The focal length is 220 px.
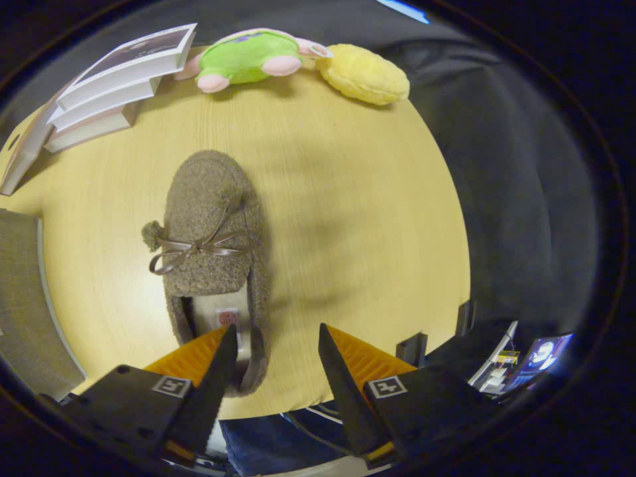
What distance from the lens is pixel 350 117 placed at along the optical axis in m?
0.301

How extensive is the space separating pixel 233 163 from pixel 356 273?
19.1 centimetres

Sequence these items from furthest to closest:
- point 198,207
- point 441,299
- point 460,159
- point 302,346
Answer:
point 460,159 > point 441,299 > point 302,346 > point 198,207

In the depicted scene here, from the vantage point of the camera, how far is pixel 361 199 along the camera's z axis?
27.4cm

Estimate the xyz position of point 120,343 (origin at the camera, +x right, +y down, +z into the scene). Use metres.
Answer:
(-0.210, 0.132, 0.132)

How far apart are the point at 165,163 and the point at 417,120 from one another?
49.3cm

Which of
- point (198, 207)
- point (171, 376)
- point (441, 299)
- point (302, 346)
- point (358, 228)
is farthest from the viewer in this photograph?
point (441, 299)

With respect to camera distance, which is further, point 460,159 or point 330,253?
point 460,159

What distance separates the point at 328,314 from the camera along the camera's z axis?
0.233 metres

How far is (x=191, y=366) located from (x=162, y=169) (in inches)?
8.90

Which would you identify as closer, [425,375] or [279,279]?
[425,375]

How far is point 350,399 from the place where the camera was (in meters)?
0.065

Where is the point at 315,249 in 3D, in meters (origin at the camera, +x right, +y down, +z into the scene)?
(-0.002, 0.014, 0.239)

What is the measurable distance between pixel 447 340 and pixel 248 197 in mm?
455

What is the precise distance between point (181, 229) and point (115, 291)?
137 mm

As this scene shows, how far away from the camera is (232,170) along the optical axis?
0.162m

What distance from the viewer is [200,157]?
15.3 cm

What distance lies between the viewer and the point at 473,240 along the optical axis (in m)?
0.363

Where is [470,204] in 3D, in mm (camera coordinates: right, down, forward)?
(320, -83, 363)

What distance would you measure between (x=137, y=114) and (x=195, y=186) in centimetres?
22.5

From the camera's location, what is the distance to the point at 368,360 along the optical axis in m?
0.094

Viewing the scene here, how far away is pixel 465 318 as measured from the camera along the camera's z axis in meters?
0.319

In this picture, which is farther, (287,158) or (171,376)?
(287,158)
